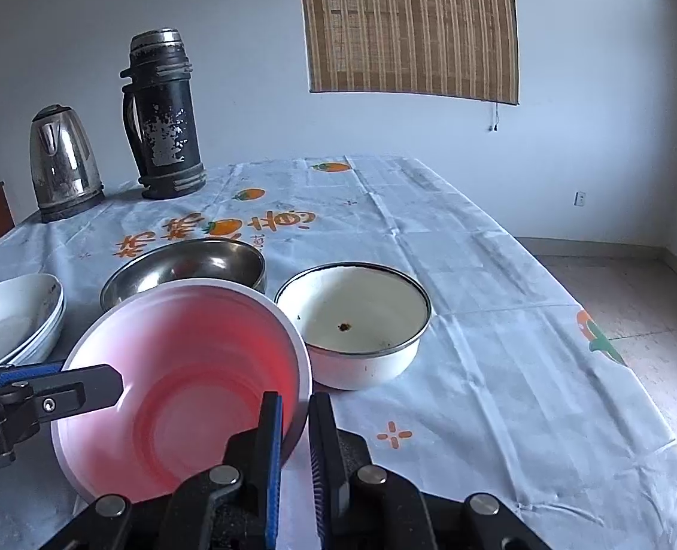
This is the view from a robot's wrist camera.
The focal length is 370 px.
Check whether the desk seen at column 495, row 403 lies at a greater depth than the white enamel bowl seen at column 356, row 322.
no
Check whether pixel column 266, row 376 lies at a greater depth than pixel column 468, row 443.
no
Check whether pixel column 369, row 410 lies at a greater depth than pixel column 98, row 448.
yes
